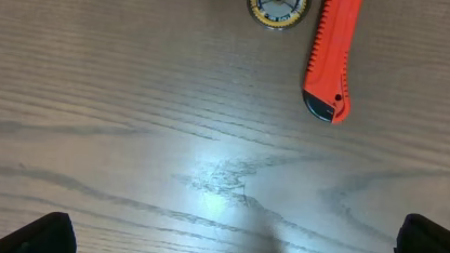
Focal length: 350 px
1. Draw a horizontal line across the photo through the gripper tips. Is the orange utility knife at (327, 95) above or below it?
above
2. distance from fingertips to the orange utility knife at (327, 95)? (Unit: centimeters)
18.6
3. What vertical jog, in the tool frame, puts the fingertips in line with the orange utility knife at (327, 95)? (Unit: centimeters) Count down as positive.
3.4
